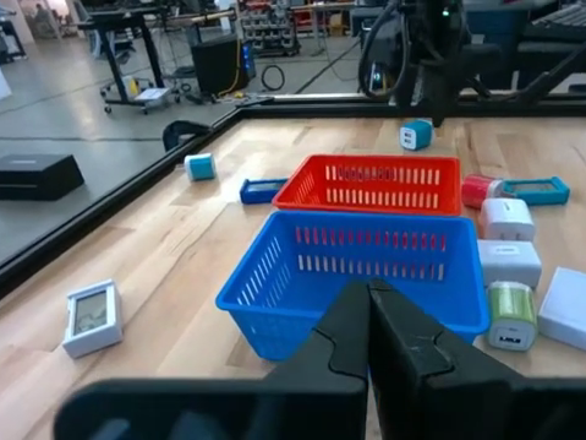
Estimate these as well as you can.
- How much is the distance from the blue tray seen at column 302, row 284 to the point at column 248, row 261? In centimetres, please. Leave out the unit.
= 6.5
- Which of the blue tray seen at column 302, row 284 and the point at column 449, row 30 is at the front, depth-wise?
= blue tray seen at column 302, row 284
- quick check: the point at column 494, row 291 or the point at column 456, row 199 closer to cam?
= point at column 494, row 291
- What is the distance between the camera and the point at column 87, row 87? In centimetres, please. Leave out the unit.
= 558.0
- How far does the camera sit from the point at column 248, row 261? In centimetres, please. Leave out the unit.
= 27.3
